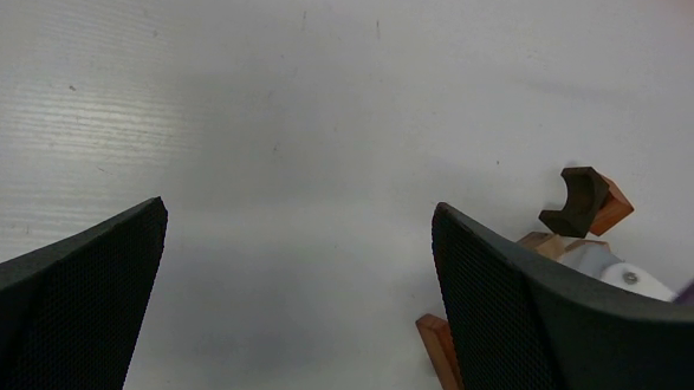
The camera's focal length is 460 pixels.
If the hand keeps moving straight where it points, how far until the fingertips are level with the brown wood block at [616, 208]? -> 15.6 cm in the pointing direction.
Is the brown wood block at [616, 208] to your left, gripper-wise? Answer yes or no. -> no
